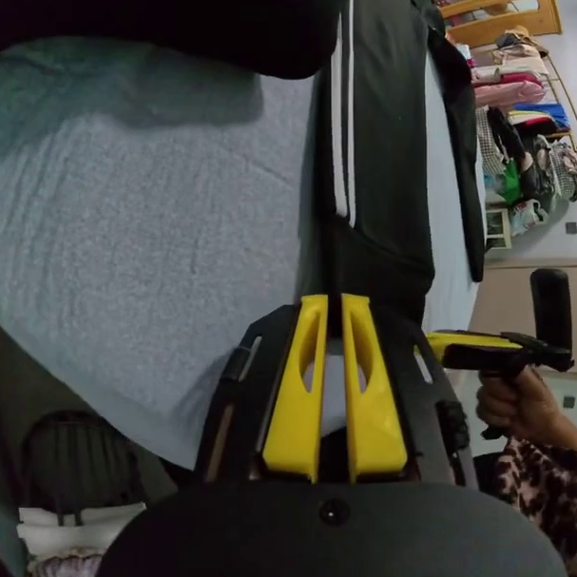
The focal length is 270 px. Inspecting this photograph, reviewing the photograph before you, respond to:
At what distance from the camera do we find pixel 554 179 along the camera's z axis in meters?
1.420

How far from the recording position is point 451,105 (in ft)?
1.700

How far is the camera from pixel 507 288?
7.101 ft

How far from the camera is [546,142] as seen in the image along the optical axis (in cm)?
142.6

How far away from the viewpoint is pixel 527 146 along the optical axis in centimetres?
156.1

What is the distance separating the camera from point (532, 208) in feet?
5.430

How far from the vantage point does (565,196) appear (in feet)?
4.828

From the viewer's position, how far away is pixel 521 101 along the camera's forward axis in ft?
5.359

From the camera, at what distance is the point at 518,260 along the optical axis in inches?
81.89
